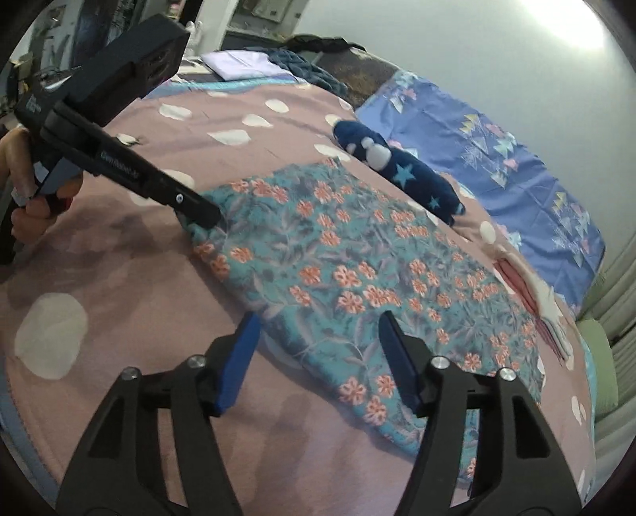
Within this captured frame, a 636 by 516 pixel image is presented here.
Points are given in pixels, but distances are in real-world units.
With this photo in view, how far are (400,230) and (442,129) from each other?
0.96 meters

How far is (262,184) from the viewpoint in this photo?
217 millimetres

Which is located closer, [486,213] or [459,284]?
[459,284]

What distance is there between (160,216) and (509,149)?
50.42 inches

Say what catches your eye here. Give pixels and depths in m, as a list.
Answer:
- bed (119, 278): 0.130 m

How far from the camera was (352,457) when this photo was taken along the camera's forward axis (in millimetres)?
110

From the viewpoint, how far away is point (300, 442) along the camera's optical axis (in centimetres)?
10.9

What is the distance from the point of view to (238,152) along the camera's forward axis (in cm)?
31.0

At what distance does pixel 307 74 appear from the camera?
959mm

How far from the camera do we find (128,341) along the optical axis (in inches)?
4.23

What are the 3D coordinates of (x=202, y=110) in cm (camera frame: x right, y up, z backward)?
(-25.3, 31.0, -42.6)

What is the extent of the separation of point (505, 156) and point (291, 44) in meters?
1.41

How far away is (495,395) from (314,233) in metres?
0.19

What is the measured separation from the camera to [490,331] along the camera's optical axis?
8.97 inches

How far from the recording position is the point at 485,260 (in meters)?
0.38

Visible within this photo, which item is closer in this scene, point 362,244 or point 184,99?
point 362,244

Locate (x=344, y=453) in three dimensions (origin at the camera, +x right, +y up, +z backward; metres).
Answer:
(0.016, -0.123, -0.111)

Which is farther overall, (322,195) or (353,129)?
(353,129)
